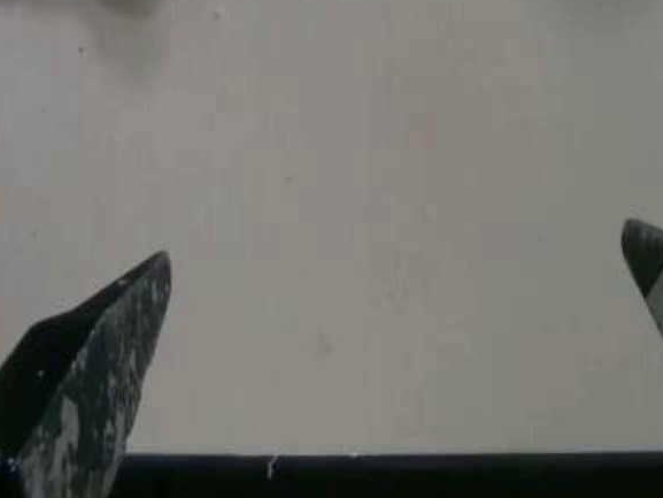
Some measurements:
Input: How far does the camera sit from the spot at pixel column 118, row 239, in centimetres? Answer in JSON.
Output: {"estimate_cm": 49.3}
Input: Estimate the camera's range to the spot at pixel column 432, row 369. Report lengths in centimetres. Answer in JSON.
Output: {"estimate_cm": 54.3}
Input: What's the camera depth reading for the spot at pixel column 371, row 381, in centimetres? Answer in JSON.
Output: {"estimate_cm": 54.8}
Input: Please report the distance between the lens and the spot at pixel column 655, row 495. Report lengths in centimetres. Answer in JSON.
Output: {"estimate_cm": 58.0}
